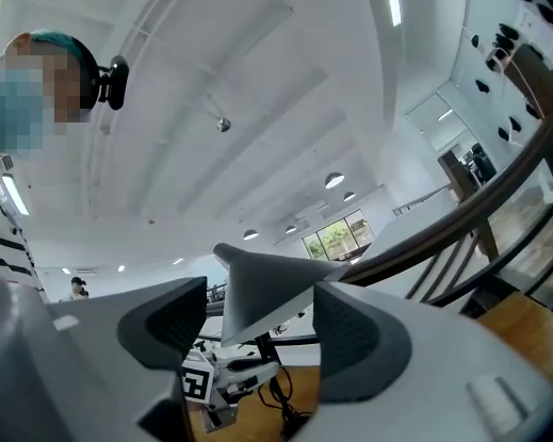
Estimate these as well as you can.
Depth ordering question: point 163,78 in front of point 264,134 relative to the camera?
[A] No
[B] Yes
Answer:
B
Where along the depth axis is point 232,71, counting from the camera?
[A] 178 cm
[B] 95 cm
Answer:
A
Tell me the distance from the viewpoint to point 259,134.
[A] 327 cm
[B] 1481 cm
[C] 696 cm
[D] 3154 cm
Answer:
A
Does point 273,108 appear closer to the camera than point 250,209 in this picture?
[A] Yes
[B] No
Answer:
A
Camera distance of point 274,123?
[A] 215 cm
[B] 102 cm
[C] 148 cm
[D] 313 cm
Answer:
D
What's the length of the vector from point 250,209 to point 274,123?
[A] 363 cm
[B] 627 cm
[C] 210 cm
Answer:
A
